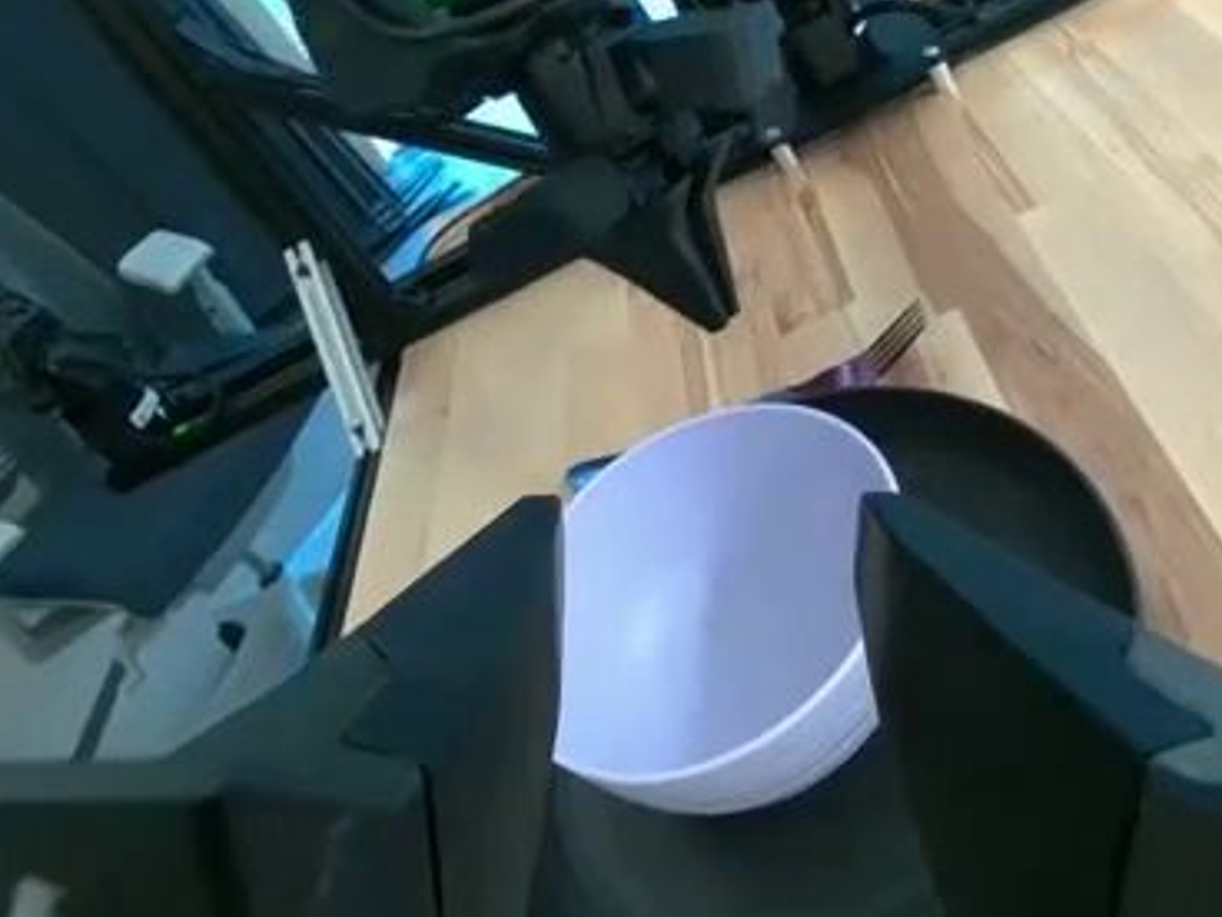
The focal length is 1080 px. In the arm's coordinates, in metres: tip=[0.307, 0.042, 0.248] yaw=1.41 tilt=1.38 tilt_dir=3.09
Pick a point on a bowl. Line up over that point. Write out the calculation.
Bowl: at (715, 712)
Spot straight below the gripper: below the image
Offset right in the image ≈ -0.102 m
Offset up in the image ≈ 0.172 m
Image right, in the arm's axes = (cos(yaw), sin(yaw)) = (cos(1.41), sin(1.41)) = (0.160, 0.987)
Image up, in the arm's axes = (-sin(yaw), cos(yaw)) = (-0.987, 0.160)
Move = offset right · image right + offset up · image up = -0.102 · (0.160, 0.987) + 0.172 · (-0.987, 0.160) = (-0.186, -0.073) m
Goal = tip + move = (0.307, 0.042) + (-0.186, -0.073) = (0.121, -0.031) m
Distance to move = √((-0.186)² + (-0.073)²) = 0.200 m
Lined up already (within 0.02 m)? 0.200 ≥ 0.02, so no
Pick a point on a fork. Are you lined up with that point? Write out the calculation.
Fork: at (891, 350)
Spot straight below the gripper: below the image
Offset right in the image ≈ 0.001 m
Offset up in the image ≈ 0.347 m
Image right, in the arm's axes = (cos(yaw), sin(yaw)) = (cos(1.41), sin(1.41)) = (0.160, 0.987)
Image up, in the arm's axes = (-sin(yaw), cos(yaw)) = (-0.987, 0.160)
Move = offset right · image right + offset up · image up = 0.001 · (0.160, 0.987) + 0.347 · (-0.987, 0.160) = (-0.342, 0.057) m
Goal = tip + move = (0.307, 0.042) + (-0.342, 0.057) = (-0.035, 0.099) m
Distance to move = √((-0.342)² + 0.057²) = 0.347 m
Lined up (within 0.02 m)? 0.347 ≥ 0.02, so no
